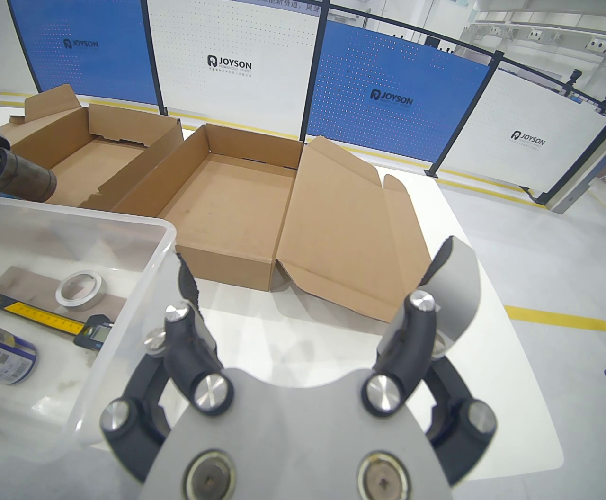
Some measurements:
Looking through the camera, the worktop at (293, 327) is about 11.1in away.
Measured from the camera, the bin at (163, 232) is 9.2in away.
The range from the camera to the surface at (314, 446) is 2.0in.
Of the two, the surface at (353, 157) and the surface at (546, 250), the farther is the surface at (546, 250).
